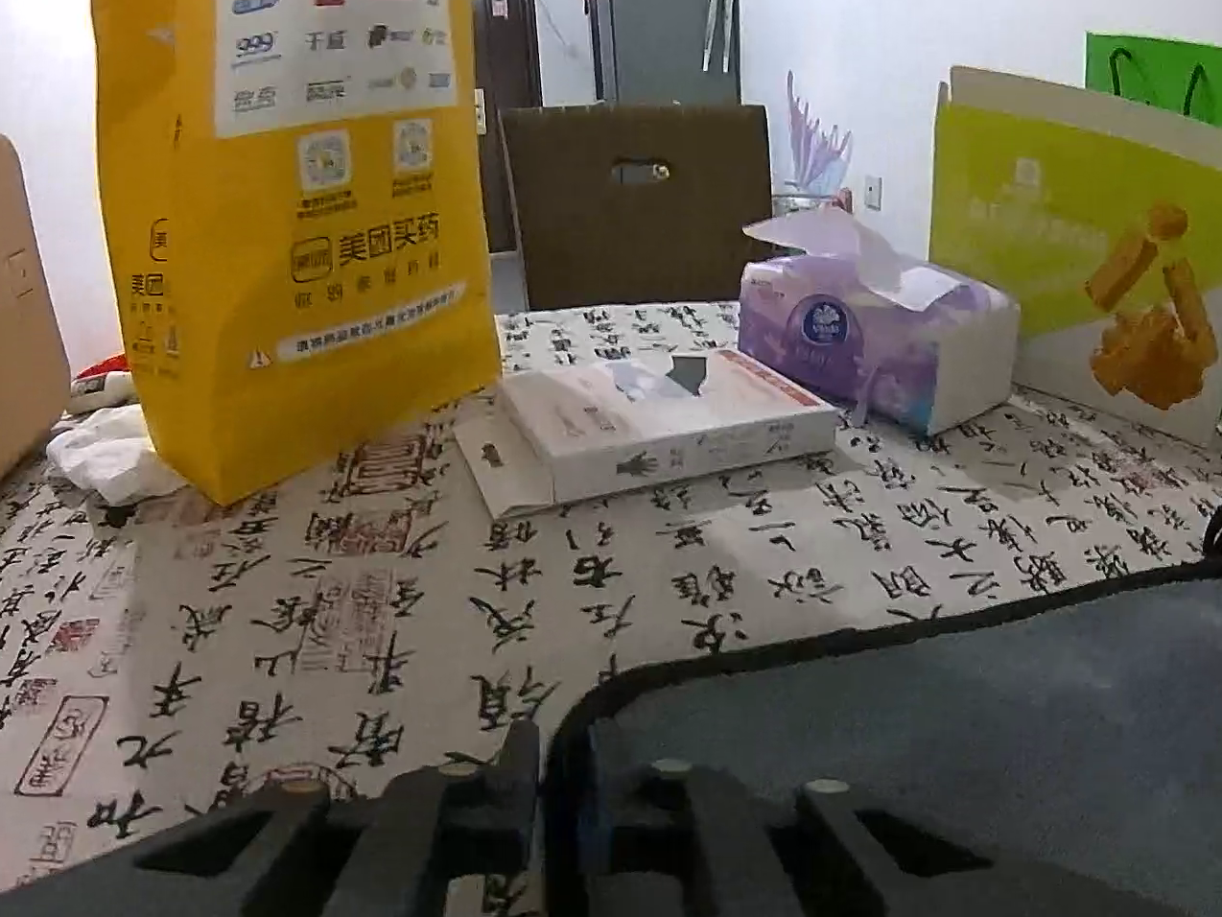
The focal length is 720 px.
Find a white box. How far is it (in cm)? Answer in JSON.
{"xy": [588, 431], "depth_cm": 27.7}
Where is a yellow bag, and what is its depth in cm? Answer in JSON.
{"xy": [300, 162], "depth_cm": 22.7}
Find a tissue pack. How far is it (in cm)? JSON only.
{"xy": [859, 322], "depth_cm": 30.6}
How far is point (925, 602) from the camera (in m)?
0.213
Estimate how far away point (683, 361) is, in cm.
33.9
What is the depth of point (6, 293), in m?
0.322
